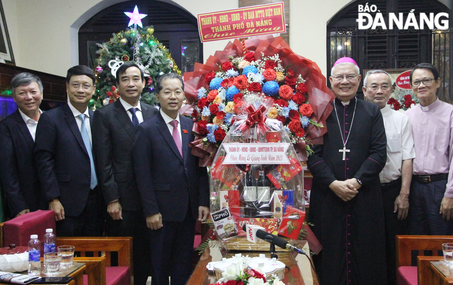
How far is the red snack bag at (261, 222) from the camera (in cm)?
195.9
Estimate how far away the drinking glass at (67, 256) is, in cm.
193.2
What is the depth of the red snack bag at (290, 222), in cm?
201.0
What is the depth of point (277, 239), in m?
1.716
